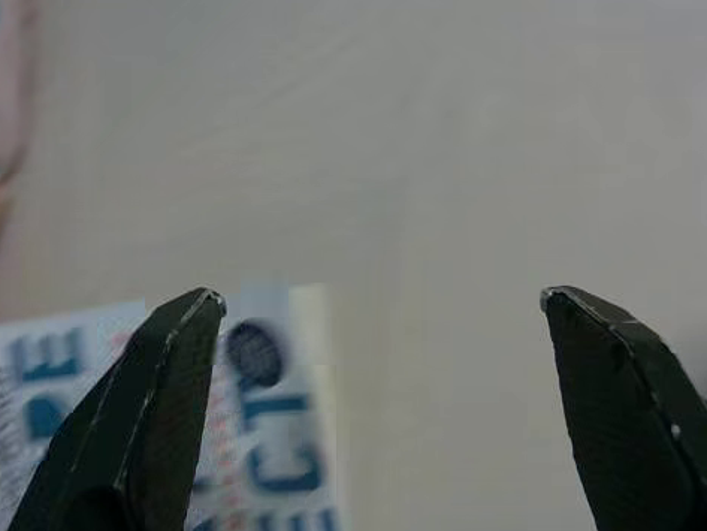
> Tell me if the surface at (437, 479) is farther away than the surface at (144, 157). True or false?
false
> From the camera, how far is the surface at (126, 129), in centimetres? Just the number.
44.1
> How much farther into the scene does the surface at (338, 277) lie than the surface at (168, 320), in centimetres? Just the number.
27.3
> Camera-to-surface at (386, 207) range, in centimetres? Just the number.
38.1
> Tell me the distance from the camera to the surface at (181, 247). (in centimetres) Just the number.
39.1
